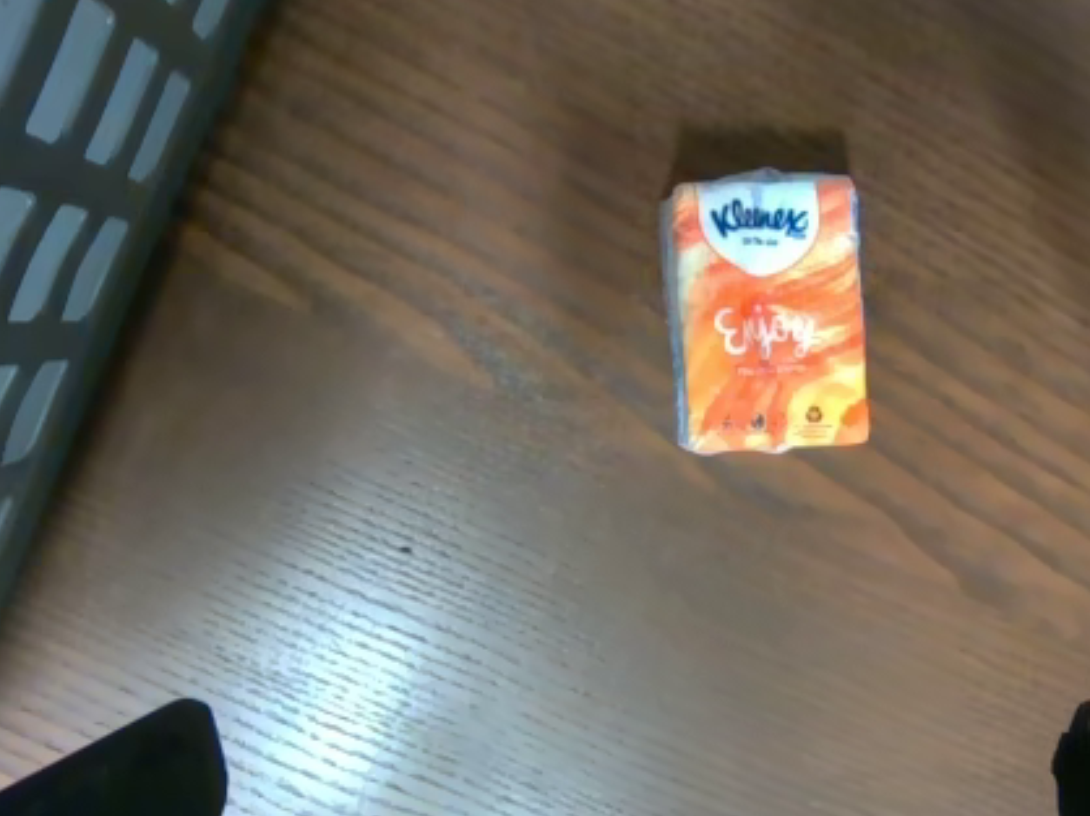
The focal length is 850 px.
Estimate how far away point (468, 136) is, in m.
0.249
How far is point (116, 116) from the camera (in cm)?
16.9
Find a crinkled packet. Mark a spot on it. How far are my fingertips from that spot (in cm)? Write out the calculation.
Where the fingertips would meet: pixel (625, 753), depth: about 9.5 cm
Crinkled packet: pixel (757, 228), depth: about 23.1 cm
Forward = object depth - fingertip depth = 23.1 - 9.5 = 13.6 cm
Right of the fingertips: about 3.5 cm
Down from the fingertips: about -9.5 cm
Distance = sqrt(forward^2 + right^2 + down^2) = sqrt(13.6^2 + 3.5^2 + (-9.5)^2) = 17.0 cm
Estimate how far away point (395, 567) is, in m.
0.260
